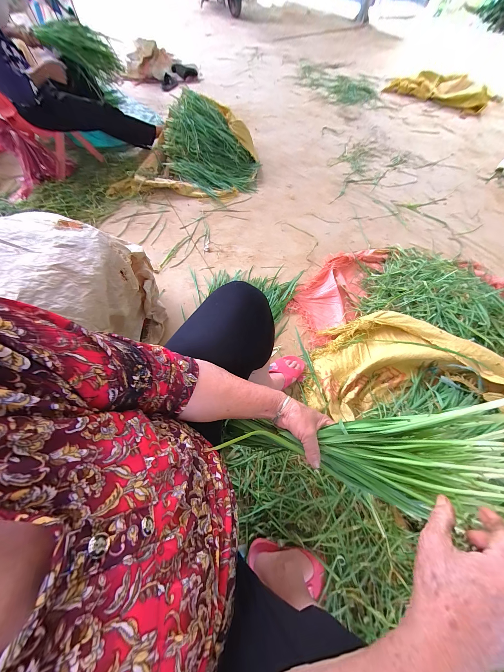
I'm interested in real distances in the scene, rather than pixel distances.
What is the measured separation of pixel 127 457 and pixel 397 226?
1556mm

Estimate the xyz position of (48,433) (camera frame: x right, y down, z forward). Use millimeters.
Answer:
(-151, 72, 169)

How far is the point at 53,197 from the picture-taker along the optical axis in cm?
137.5

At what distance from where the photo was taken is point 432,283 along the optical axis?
87.2 centimetres

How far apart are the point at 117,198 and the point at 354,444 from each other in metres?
1.734

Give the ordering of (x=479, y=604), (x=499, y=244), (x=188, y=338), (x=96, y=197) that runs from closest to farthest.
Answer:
(x=479, y=604) < (x=188, y=338) < (x=499, y=244) < (x=96, y=197)

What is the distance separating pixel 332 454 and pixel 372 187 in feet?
5.440

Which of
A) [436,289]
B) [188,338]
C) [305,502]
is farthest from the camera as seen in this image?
[436,289]

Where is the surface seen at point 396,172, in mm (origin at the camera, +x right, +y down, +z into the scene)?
(970, -1102, 1533)

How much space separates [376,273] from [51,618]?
4.181 ft

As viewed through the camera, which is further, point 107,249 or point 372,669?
point 107,249

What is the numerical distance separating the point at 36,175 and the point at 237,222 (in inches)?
56.28

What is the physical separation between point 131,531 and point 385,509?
2.204ft

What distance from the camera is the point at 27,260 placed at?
0.502 meters

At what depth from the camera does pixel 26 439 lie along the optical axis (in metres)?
0.158

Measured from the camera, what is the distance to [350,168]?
1.509m

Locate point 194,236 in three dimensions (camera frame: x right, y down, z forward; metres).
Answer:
(-0.310, -0.532, 1.219)

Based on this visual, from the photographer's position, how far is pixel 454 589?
193mm

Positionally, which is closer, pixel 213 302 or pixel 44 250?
pixel 213 302

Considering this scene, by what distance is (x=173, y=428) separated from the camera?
1.031ft

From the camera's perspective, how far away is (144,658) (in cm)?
15.4

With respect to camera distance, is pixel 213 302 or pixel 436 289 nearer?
pixel 213 302

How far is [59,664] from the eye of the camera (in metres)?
0.129
